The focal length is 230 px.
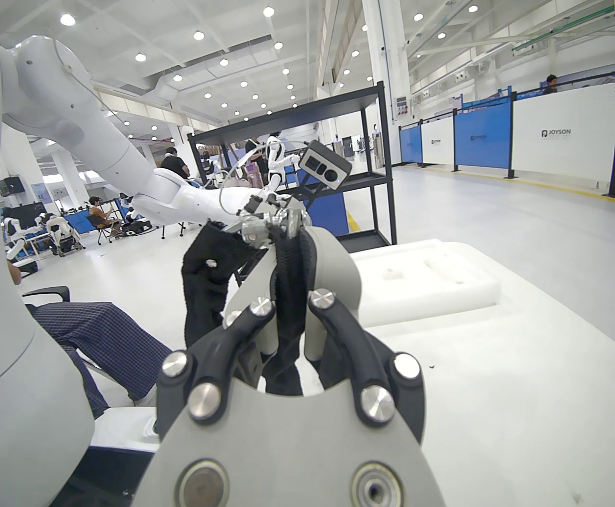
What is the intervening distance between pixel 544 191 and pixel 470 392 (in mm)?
3376

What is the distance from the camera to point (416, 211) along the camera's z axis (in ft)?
8.248

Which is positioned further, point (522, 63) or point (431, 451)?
point (522, 63)

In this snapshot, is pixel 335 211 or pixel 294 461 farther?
pixel 335 211

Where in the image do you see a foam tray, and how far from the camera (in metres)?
(447,278), 0.400 metres

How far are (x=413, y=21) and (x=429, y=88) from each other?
4.336 ft

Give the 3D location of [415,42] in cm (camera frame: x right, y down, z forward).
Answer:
(226.8, -391.2, 414.1)

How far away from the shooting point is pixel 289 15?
3.551 meters

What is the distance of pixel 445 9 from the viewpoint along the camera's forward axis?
348.8 cm

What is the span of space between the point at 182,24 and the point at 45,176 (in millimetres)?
4073

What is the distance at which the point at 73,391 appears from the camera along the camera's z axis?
300 mm

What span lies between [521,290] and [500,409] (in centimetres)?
24.2

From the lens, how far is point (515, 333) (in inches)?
12.10

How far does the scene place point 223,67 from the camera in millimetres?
4605

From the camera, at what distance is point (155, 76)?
4.326 m

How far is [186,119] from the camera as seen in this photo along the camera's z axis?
17.395 ft

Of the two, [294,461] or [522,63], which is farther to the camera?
[522,63]

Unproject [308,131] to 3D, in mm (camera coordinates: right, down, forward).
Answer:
(187, -2161, 4339)
